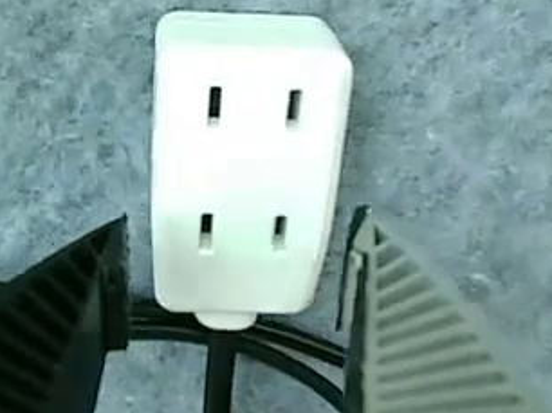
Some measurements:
Q1. Hey, which is nearer the camera, the outlet at (246,168) or the spot at (60,359)? Answer in a sentence.
A1. The spot at (60,359) is the nearer one.

Q2. What's the distance between the spot at (188,76) and the outlet at (246,168)? Tell me briefly.
A2. Roughly 0.018 metres in a straight line.

Q3. What's the depth to the spot at (181,199)? Tell me briefly.
A3. Close to 0.133 metres.

Q4. Find the distance between the spot at (298,247) and the camera. Answer in a sentence.
A4. The spot at (298,247) sits about 0.140 metres away.

Q5. Please report the distance between the lens and the spot at (147,341). Answer in a sentence.
A5. I'd estimate 0.173 metres.

